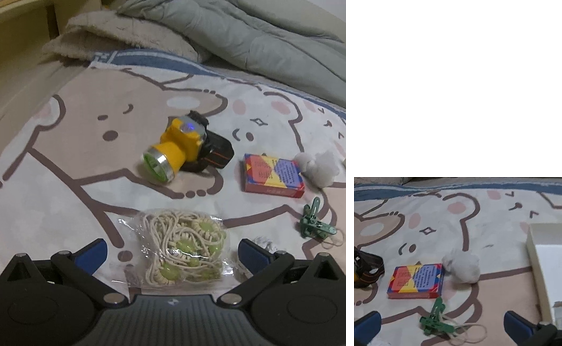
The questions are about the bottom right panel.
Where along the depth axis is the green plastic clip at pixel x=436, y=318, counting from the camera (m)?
0.252 m
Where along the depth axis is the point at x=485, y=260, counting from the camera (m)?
0.343 m
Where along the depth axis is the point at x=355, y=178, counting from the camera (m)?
0.522 m
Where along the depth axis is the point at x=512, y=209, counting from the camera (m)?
0.426 m
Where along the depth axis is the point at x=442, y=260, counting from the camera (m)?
0.324 m
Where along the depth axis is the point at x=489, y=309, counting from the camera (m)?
0.273 m
